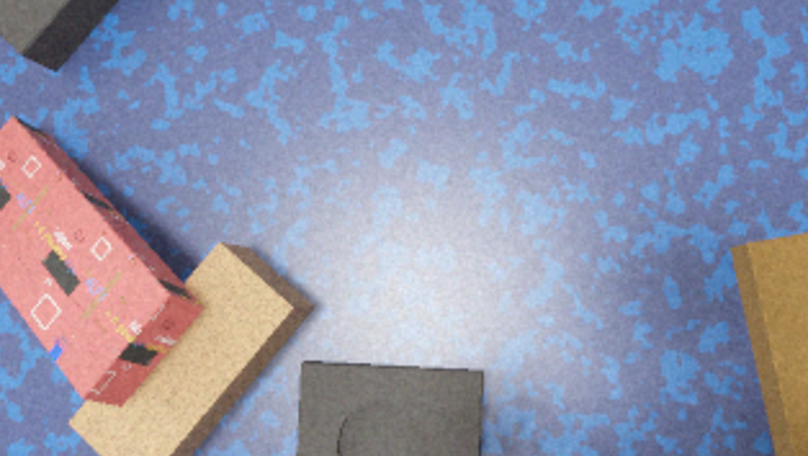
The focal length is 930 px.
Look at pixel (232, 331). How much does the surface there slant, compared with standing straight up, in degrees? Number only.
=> 90
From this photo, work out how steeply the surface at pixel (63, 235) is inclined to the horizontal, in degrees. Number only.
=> 20
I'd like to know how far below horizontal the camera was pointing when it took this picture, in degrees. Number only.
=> 81
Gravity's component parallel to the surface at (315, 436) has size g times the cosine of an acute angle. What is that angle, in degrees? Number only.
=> 90
